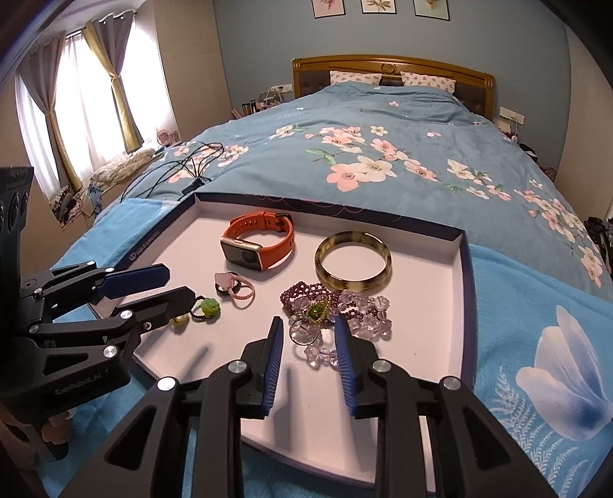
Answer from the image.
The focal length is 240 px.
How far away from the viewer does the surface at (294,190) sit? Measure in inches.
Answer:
16.3 in from the camera.
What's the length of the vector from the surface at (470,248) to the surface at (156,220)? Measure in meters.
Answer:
I get 0.369 m.
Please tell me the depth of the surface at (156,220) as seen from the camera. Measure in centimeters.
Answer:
The surface at (156,220) sits about 26.8 cm away.
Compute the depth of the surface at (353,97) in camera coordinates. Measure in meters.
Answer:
It's 1.305 m away.
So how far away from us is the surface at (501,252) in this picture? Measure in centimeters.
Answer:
Around 27.9 cm.
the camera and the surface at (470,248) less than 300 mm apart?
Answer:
yes
